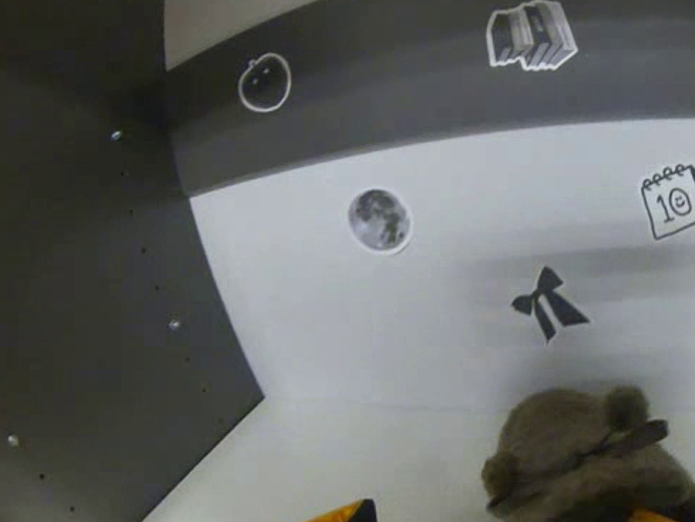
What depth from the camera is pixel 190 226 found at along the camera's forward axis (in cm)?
34.6

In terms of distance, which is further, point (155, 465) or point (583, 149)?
point (155, 465)

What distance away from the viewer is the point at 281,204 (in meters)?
0.301

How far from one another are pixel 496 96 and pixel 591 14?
0.232 ft

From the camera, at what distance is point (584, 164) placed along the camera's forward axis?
200 mm

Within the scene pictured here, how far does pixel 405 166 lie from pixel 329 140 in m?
0.052

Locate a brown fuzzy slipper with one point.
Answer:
(577, 471)

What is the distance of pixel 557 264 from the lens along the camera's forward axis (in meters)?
0.223

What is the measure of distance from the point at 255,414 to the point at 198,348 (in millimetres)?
83

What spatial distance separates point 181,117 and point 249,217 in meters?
0.110

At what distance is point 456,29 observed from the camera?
20.9 cm

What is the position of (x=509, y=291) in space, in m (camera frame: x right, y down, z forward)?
(0.090, 0.019, 0.243)

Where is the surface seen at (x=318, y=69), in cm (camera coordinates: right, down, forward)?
(-2.6, -13.1, 25.6)

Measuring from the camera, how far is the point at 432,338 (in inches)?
11.01

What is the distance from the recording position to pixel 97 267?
10.70 inches

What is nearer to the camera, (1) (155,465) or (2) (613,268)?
(2) (613,268)

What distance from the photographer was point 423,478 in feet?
0.781

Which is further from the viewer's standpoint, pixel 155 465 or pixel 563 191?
pixel 155 465
